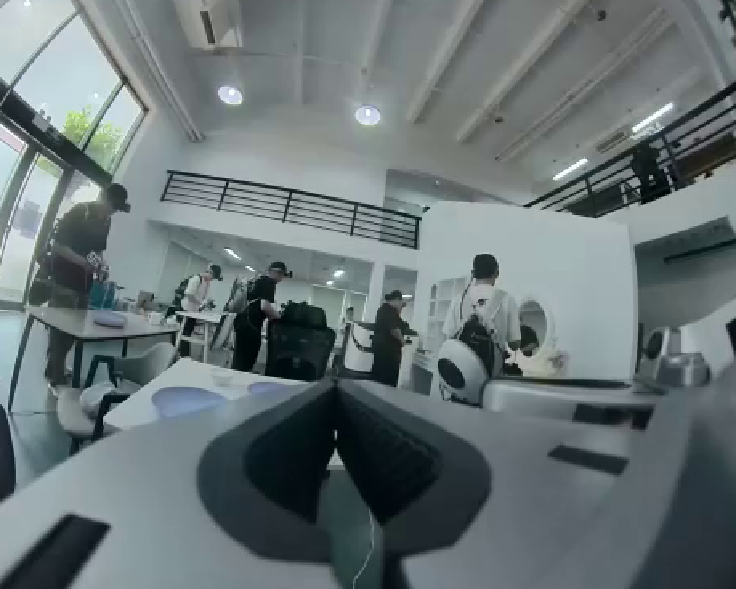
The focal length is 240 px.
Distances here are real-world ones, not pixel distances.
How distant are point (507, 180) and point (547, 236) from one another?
16.070 feet

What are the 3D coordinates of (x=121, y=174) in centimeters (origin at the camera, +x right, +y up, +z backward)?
(-452.5, 212.5, -271.4)

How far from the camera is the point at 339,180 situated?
5022 millimetres

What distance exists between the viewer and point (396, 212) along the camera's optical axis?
5.175 metres

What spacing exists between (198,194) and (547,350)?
651.7cm

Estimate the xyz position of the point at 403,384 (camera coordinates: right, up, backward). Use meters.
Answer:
(0.531, -1.320, -3.535)

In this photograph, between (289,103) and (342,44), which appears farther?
(289,103)

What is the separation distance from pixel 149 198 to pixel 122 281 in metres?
1.918

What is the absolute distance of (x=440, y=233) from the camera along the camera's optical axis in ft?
14.238

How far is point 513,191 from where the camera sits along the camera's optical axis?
597.0cm

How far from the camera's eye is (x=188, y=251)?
5.720 m

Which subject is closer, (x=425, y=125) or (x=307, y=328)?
(x=307, y=328)

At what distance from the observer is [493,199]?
5.956 metres

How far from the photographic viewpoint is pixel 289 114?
4.740 meters

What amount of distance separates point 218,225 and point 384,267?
3547mm

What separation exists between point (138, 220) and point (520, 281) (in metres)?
6.628

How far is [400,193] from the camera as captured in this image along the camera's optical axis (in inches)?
266.05

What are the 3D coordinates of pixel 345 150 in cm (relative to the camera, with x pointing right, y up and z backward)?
(-45.6, 342.0, -509.3)

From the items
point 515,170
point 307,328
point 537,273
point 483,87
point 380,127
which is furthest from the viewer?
point 515,170

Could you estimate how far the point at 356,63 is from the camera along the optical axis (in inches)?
143.72

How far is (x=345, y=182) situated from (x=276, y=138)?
80.30 inches

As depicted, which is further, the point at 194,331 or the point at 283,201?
the point at 283,201

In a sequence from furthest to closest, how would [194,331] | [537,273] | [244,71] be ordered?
[244,71]
[194,331]
[537,273]
